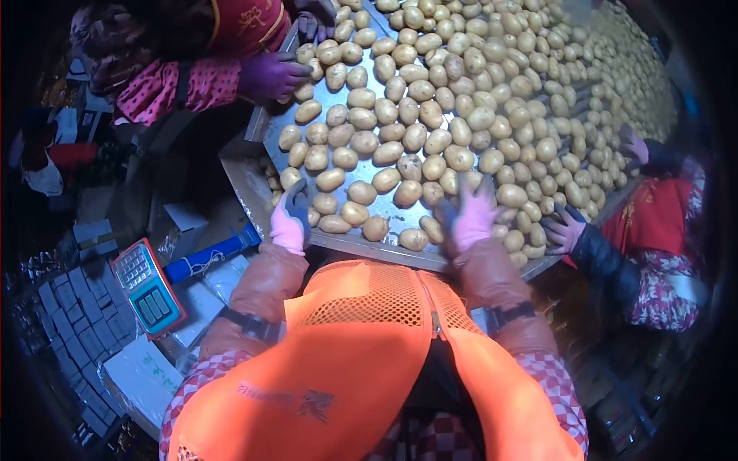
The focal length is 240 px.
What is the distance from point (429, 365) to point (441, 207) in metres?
0.374

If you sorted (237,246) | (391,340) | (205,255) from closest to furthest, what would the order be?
1. (391,340)
2. (205,255)
3. (237,246)

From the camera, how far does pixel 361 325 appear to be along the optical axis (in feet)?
0.753

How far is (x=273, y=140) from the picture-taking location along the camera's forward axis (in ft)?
1.747

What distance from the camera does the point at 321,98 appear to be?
0.507m

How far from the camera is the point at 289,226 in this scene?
1.366 ft

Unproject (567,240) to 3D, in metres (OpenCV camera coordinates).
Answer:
(0.504, 0.043, 0.411)

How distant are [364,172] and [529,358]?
1.588 ft

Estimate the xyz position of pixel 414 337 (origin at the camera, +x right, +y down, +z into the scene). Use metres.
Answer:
(0.051, 0.110, 0.205)

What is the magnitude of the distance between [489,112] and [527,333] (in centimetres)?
42.4

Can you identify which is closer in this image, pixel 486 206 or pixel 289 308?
pixel 289 308

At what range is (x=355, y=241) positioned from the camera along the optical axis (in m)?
0.514

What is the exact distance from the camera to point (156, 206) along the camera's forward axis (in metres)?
1.072

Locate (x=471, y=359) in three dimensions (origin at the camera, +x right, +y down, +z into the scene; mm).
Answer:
(99, 123, 170)

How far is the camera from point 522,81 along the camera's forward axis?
0.388m

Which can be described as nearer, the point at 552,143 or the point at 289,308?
the point at 289,308

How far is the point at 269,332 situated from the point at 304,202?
25.3 cm

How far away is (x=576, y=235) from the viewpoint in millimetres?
398

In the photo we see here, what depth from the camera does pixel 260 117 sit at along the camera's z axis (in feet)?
1.580

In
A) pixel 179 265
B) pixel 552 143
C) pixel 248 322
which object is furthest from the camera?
pixel 179 265

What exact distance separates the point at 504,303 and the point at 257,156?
909 millimetres

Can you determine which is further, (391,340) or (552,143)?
(552,143)

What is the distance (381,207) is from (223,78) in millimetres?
439
